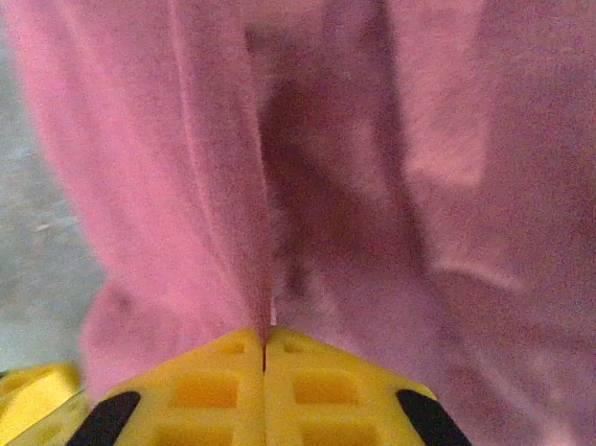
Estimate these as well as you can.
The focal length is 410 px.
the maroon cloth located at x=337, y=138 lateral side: Right
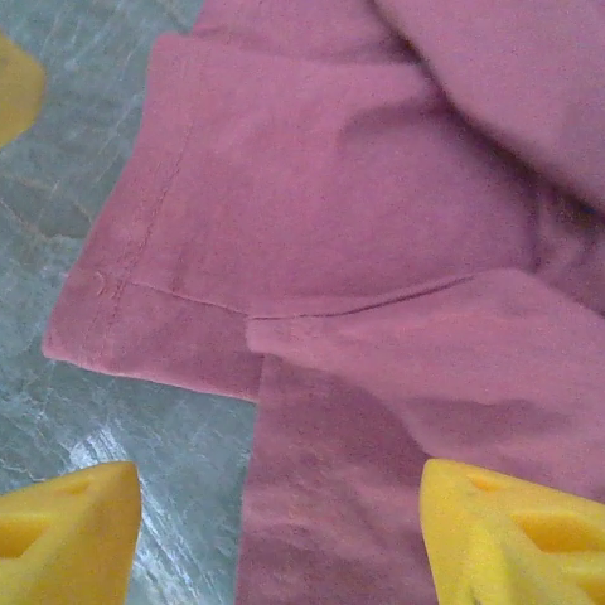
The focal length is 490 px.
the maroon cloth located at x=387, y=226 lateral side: Right
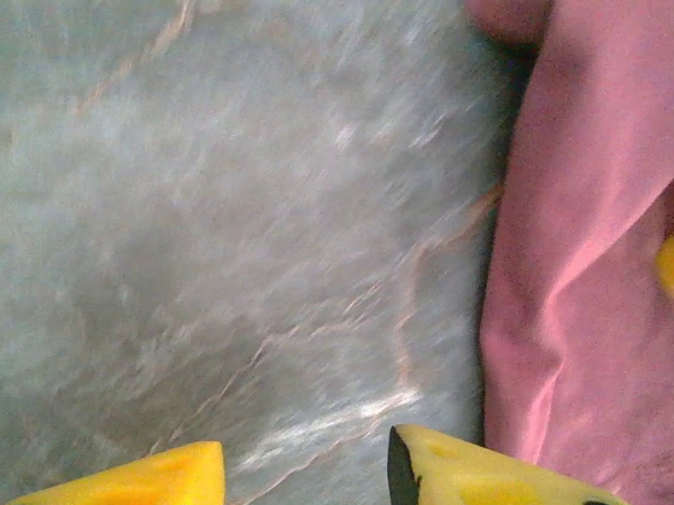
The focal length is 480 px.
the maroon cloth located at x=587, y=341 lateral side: Right
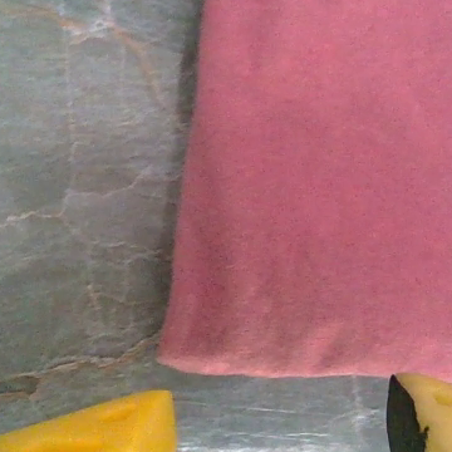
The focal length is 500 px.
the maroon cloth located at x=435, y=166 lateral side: Right
